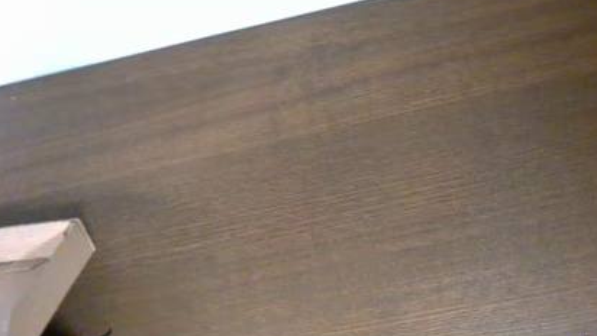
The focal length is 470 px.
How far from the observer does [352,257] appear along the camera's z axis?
0.46m

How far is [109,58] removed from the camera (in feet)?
1.93

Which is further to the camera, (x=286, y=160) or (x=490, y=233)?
(x=286, y=160)

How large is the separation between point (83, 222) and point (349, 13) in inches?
14.61

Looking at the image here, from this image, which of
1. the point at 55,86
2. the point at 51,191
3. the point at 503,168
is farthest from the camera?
the point at 55,86

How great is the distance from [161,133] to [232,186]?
0.347 ft

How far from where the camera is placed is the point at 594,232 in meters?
0.41

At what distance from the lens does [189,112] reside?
0.54 m

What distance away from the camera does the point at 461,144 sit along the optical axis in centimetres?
46.8

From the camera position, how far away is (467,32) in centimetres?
50.6

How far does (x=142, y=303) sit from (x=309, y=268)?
172 mm

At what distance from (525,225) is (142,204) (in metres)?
0.39

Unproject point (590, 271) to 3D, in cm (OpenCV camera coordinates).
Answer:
(27.2, 9.6, 40.3)

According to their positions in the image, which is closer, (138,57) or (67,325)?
(67,325)

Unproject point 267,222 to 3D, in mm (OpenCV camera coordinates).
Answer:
(-30, 56, 484)

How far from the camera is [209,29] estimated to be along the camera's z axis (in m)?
0.56

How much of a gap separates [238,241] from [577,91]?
0.38 m

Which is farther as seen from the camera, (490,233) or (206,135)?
(206,135)

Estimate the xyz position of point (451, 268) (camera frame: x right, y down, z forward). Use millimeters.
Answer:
(146, 96, 431)

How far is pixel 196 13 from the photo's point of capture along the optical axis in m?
0.54

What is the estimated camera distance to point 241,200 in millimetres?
498

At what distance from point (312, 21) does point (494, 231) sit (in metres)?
0.31

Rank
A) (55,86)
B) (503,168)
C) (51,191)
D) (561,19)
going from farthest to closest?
(55,86), (51,191), (561,19), (503,168)
